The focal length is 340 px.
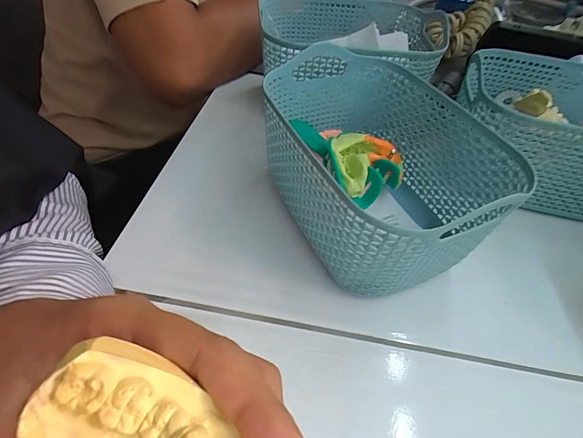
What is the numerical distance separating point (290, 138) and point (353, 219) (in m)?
0.07

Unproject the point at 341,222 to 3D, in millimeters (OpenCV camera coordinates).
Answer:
(26, 2, 183)

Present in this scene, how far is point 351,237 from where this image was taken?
0.591ft

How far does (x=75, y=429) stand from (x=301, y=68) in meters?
0.29

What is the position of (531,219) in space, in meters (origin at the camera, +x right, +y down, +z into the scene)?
(0.203, 0.001, 0.291)

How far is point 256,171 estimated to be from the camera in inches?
11.61

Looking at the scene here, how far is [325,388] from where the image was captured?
187mm

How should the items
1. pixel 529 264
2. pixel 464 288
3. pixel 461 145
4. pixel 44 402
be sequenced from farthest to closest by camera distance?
pixel 464 288 > pixel 529 264 > pixel 461 145 > pixel 44 402

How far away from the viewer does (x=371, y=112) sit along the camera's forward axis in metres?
0.30

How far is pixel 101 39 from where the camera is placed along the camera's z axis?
1.536 feet

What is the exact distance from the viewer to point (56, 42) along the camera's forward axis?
498 mm

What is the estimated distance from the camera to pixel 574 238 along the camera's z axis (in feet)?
0.93

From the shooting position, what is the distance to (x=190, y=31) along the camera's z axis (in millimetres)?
337

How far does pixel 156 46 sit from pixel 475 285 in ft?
1.32

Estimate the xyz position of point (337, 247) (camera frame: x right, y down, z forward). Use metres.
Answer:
(0.027, 0.017, 0.198)

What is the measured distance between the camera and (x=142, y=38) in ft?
1.14

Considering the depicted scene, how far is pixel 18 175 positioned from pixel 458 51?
1.569ft

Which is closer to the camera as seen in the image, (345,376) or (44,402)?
(44,402)

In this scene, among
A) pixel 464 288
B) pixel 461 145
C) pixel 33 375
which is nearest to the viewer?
pixel 33 375

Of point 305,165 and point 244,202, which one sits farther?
point 244,202

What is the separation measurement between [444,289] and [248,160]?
0.24 meters

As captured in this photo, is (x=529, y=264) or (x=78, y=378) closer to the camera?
(x=78, y=378)

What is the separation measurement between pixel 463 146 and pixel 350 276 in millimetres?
120
